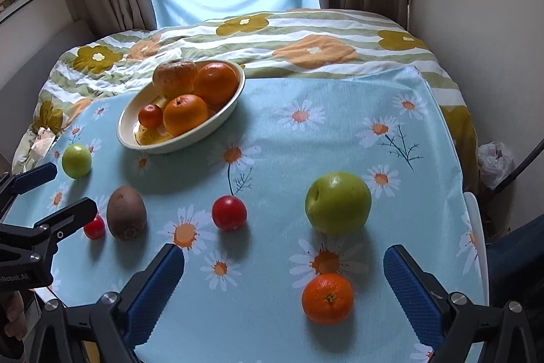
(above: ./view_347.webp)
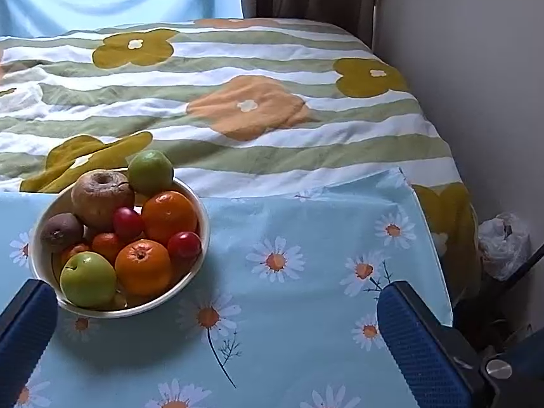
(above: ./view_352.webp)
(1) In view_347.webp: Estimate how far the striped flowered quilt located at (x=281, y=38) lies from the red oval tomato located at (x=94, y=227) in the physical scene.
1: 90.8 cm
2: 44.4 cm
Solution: 1
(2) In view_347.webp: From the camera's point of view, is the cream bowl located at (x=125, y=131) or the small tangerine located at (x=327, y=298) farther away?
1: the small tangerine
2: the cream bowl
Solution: 2
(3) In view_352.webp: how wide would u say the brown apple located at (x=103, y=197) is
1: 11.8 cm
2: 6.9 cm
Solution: 2
